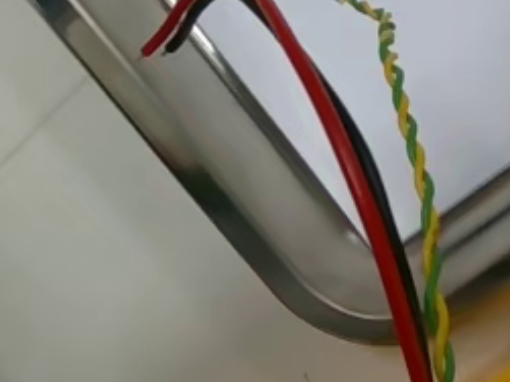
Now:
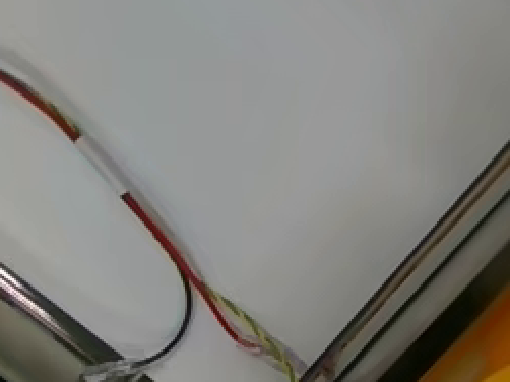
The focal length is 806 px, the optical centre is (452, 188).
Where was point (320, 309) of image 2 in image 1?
out of view
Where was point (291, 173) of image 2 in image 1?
out of view
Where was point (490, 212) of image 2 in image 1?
out of view
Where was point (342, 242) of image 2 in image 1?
out of view
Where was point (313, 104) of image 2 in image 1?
out of view
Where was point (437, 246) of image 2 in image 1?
out of view
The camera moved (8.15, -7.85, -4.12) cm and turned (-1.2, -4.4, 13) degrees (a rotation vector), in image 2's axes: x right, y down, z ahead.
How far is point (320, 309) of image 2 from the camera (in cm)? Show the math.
In image 1: out of view, so can't triangulate
Estimated depth ≈ 27.6 cm
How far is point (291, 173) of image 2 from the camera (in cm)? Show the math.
In image 1: out of view, so can't triangulate
Estimated depth ≈ 26.1 cm
